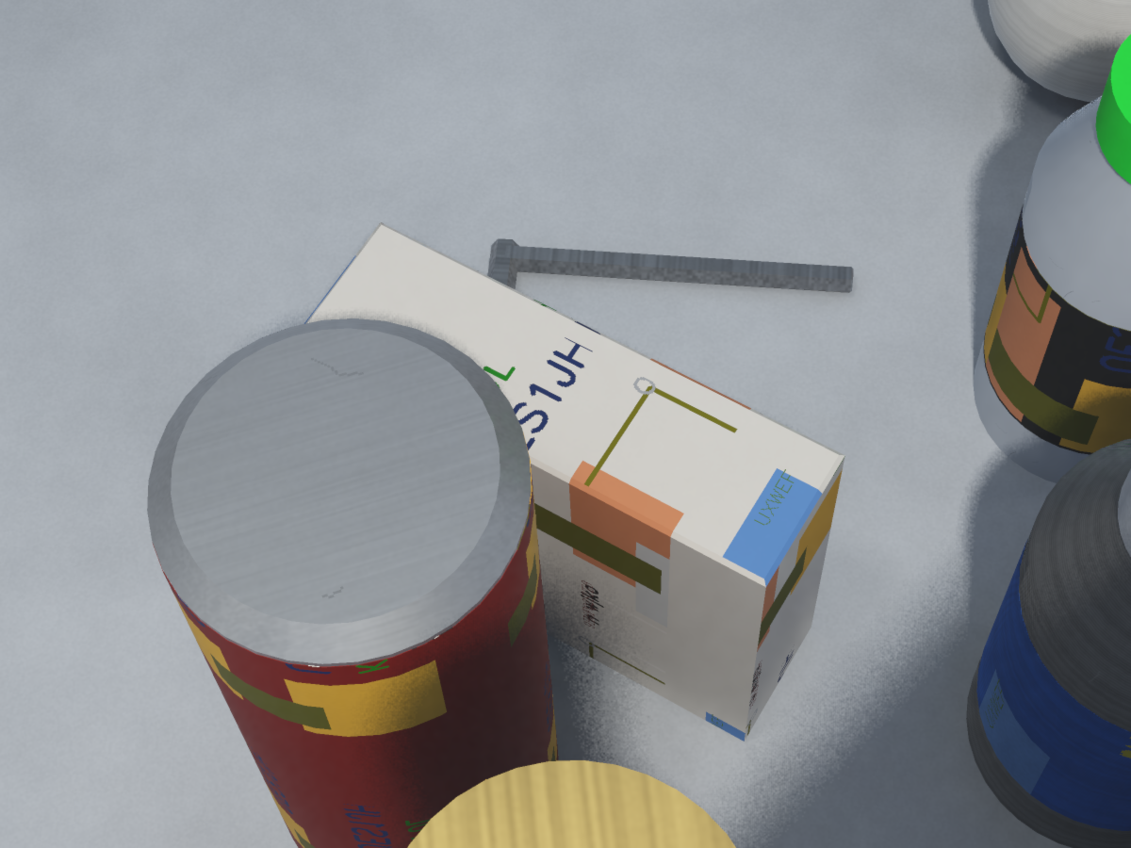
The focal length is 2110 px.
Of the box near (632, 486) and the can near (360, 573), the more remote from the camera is the box.
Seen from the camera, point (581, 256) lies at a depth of 17.9 inches.
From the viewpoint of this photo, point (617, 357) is 14.2 inches away.
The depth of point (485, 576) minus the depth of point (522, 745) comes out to -2.4 inches.
